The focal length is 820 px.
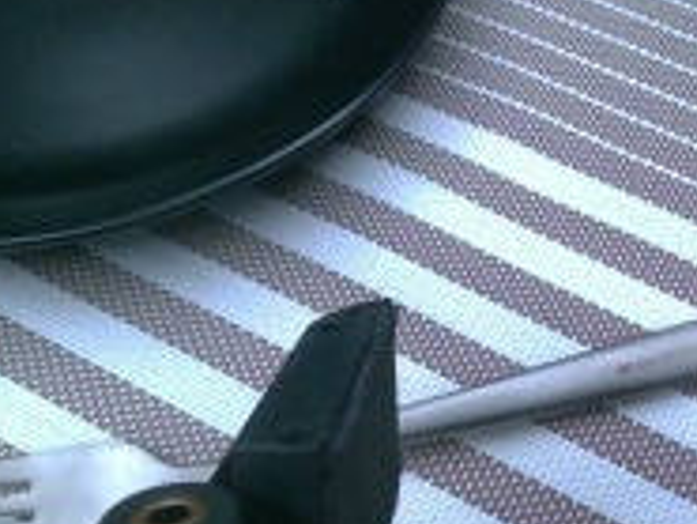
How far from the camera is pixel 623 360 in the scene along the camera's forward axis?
0.571ft

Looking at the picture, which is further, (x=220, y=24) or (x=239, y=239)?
(x=220, y=24)

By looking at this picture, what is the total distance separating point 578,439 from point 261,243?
0.089 meters

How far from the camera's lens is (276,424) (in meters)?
0.076

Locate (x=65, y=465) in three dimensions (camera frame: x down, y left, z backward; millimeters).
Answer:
(42, 57, -180)

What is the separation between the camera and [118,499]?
175mm

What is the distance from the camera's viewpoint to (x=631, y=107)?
21.8 cm

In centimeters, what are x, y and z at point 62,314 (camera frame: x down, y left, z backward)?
(1.2, 6.3, -20.0)

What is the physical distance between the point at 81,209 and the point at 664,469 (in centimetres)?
13.6

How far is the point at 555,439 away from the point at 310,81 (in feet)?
0.354

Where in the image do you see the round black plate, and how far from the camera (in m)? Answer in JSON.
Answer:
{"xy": [50, 24], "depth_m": 0.240}

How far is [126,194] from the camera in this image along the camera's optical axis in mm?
191

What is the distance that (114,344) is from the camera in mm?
194

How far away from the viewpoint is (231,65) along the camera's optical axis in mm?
227

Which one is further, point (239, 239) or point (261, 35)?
point (261, 35)

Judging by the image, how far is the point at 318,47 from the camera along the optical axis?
225 millimetres

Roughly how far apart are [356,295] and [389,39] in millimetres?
66

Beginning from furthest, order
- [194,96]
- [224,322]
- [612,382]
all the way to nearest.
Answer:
[194,96]
[224,322]
[612,382]
